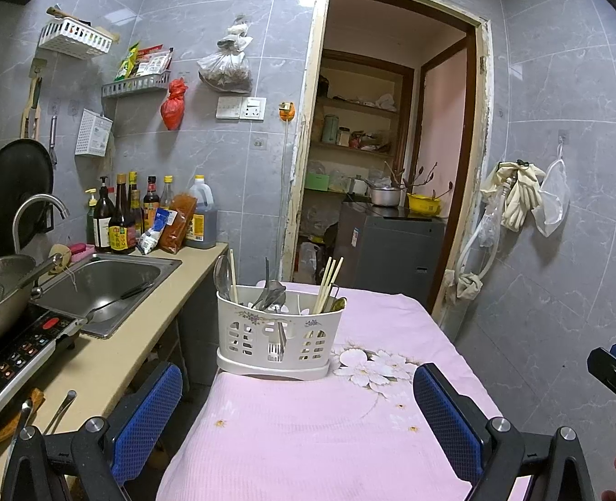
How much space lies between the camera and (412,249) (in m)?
1.471

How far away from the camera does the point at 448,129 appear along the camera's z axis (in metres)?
1.485

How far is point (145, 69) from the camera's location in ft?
2.361

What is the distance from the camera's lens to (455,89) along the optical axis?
53.28 inches

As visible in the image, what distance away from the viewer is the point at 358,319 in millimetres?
627

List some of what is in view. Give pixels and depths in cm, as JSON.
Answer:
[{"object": "pink cloth", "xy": [325, 446], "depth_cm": 29.1}, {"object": "white utensil caddy", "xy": [278, 332], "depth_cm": 38.1}, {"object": "kitchen counter", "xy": [116, 364], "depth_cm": 34.9}]

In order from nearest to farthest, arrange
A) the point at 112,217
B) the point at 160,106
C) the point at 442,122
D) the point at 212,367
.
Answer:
the point at 112,217 → the point at 160,106 → the point at 212,367 → the point at 442,122

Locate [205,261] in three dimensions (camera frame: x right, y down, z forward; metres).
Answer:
(-0.318, 0.029, 0.832)

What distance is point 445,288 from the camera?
3.702 feet

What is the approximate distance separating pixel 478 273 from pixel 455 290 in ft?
0.492

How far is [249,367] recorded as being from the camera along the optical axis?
0.400 m

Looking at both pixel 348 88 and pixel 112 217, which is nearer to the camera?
pixel 112 217

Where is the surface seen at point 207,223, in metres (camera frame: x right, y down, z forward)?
(-0.342, -0.097, 0.914)

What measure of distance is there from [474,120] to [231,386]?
127.8 cm

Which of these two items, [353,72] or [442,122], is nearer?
[442,122]

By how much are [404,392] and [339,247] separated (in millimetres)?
1427

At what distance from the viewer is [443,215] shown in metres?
1.520

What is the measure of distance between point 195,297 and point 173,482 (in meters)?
0.945
